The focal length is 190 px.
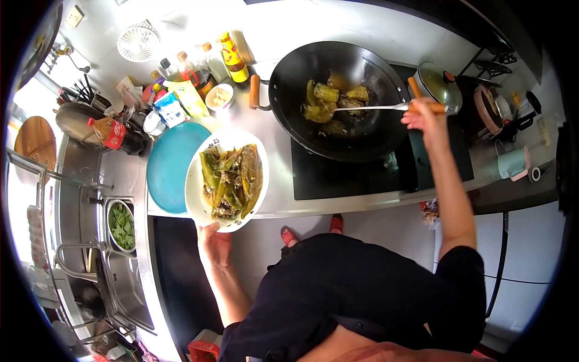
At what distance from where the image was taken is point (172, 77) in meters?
0.55

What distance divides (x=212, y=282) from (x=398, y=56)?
3.260ft

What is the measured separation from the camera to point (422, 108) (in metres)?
0.28

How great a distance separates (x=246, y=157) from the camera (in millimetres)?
367

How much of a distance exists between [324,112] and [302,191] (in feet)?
0.82

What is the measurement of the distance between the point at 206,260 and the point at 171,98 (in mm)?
583

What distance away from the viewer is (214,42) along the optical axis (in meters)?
0.50

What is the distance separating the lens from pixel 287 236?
1.25 metres

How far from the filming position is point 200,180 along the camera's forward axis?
375mm

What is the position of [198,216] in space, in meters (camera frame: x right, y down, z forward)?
(-0.180, 0.095, 0.334)

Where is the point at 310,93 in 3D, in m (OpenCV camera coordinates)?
(0.068, -0.234, 0.536)

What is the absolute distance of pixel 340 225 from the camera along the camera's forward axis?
1.24m

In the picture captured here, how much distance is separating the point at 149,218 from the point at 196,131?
0.41 m

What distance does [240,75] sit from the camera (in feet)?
1.99

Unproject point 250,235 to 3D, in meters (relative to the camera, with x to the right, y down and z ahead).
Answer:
(-0.269, 0.476, 1.263)

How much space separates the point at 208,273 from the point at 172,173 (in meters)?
0.43

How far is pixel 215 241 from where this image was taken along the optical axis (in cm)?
34.4
